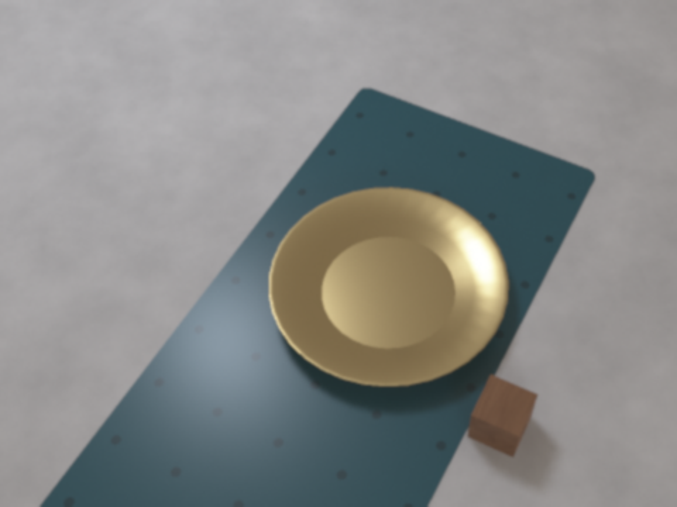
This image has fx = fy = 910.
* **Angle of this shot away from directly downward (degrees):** 36
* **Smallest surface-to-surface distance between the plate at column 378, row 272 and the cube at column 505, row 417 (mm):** 24
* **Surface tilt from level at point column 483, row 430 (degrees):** 90
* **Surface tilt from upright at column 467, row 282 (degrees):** 67
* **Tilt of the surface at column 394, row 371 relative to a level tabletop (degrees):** 23
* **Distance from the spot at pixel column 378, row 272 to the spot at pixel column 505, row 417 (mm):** 176
